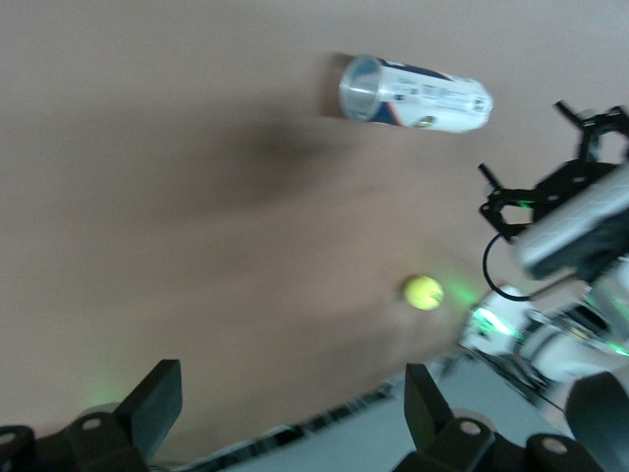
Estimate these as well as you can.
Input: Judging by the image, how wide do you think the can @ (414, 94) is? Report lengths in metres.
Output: 0.069 metres
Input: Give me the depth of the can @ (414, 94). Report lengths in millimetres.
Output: 454 millimetres
